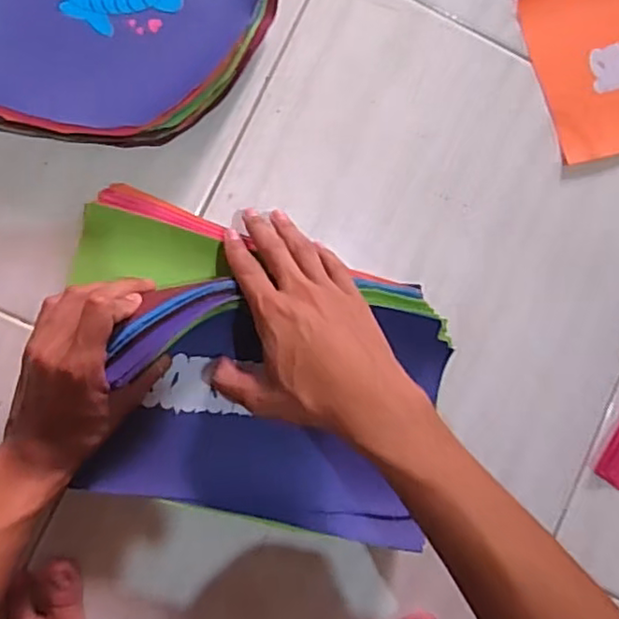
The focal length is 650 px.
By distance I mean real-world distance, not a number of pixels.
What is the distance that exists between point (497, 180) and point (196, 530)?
39.7cm

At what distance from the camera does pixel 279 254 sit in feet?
1.54

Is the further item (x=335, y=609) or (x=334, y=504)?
(x=335, y=609)

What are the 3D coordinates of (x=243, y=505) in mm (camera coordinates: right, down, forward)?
(-54, 145, 514)

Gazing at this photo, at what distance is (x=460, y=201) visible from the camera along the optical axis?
1.894 feet

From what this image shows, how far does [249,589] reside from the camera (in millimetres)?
558

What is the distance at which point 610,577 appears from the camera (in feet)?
2.01

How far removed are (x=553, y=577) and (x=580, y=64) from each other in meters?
0.43

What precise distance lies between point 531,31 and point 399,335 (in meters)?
0.31

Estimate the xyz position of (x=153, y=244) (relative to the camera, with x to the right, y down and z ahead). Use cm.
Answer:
(-12.6, -5.5, 50.7)

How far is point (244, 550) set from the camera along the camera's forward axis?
557 millimetres

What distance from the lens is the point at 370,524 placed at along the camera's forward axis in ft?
1.72

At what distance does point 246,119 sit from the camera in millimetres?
535

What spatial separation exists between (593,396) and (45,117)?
0.52 m

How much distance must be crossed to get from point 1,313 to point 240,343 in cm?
19.7

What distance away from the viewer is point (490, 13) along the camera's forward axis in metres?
0.57

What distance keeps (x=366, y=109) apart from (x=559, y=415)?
0.32 metres

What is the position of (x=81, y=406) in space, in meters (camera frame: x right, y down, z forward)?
(-0.153, 0.061, 0.429)

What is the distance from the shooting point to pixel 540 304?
0.59m
